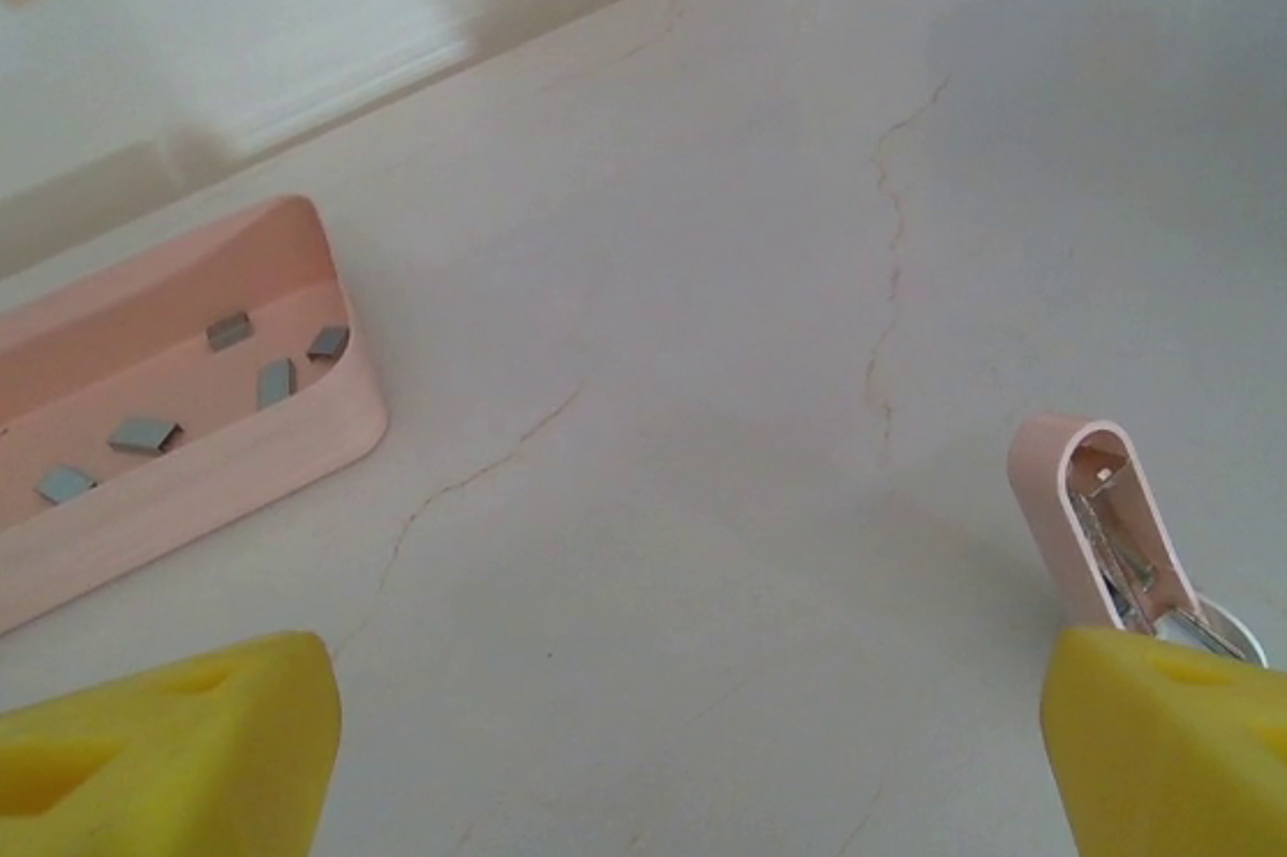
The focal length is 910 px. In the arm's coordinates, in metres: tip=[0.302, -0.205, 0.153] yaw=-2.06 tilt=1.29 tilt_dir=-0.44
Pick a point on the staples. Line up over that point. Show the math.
Staples: pixel (146, 435)
Spot straight below the gripper: below the image
Offset right in the image: about -0.235 m
Offset up in the image: about 0.186 m
Image right, in the arm's axes = (cos(yaw), sin(yaw)) = (cos(-2.06), sin(-2.06)) = (-0.470, -0.883)
Image up, in the arm's axes = (-sin(yaw), cos(yaw)) = (0.883, -0.470)
Move = offset right * image right + offset up * image up = -0.235 * (-0.470, -0.883) + 0.186 * (0.883, -0.470) = (0.275, 0.120) m
New position = tip + move = (0.302, -0.205) + (0.275, 0.120) = (0.577, -0.085) m
Distance to move = sqrt(0.275^2 + 0.120^2) = 0.300 m
Lined up before the move (within 0.02 m)? 0.300 >= 0.02, so no
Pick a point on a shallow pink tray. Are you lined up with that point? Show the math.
Shallow pink tray: pixel (188, 525)
Spot straight below the gripper: below the image
Offset right in the image: about -0.194 m
Offset up in the image: about 0.136 m
Image right, in the arm's axes = (cos(yaw), sin(yaw)) = (cos(-2.06), sin(-2.06)) = (-0.470, -0.883)
Image up, in the arm's axes = (-sin(yaw), cos(yaw)) = (0.883, -0.470)
Move = offset right * image right + offset up * image up = -0.194 * (-0.470, -0.883) + 0.136 * (0.883, -0.470) = (0.211, 0.107) m
New position = tip + move = (0.302, -0.205) + (0.211, 0.107) = (0.513, -0.098) m
Distance to move = sqrt(0.211^2 + 0.107^2) = 0.237 m
Lined up (within 0.02 m)? 0.237 >= 0.02, so no
